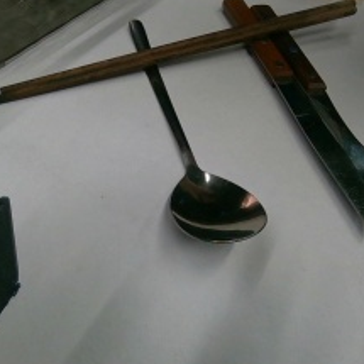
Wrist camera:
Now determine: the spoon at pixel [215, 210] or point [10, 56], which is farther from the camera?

point [10, 56]

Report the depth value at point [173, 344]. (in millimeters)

approximately 128 millimeters

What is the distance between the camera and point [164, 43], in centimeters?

approximately 24.6 centimeters

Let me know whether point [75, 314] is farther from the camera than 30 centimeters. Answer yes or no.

no

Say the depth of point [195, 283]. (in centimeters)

approximately 14.3 centimeters

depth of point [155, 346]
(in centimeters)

approximately 12.6 centimeters

